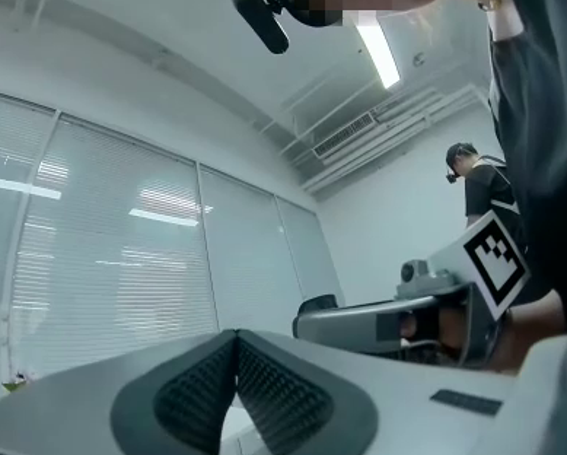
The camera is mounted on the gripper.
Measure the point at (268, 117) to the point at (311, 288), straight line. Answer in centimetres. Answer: Roughly 216.4 cm in a straight line.
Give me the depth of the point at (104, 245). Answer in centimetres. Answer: 81.6 cm or so.
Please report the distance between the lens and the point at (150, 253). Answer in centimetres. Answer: 101.2 cm from the camera.
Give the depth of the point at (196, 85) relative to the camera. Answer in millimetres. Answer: 1977 mm.
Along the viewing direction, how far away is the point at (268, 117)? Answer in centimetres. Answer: The point at (268, 117) sits about 271.0 cm away.
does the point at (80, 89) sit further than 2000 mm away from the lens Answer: no
